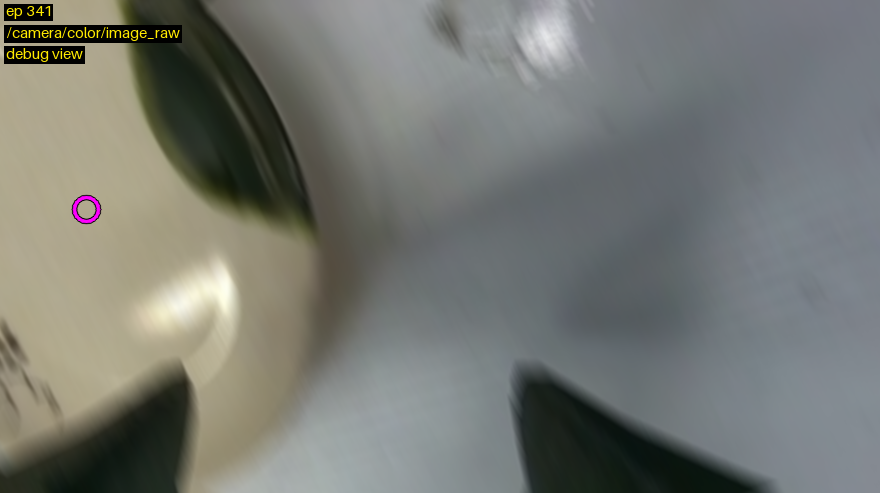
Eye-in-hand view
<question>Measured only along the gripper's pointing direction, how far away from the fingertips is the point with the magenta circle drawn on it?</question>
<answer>6.4 cm.</answer>
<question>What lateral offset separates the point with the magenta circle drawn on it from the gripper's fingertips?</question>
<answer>Left: 7.4 cm.</answer>
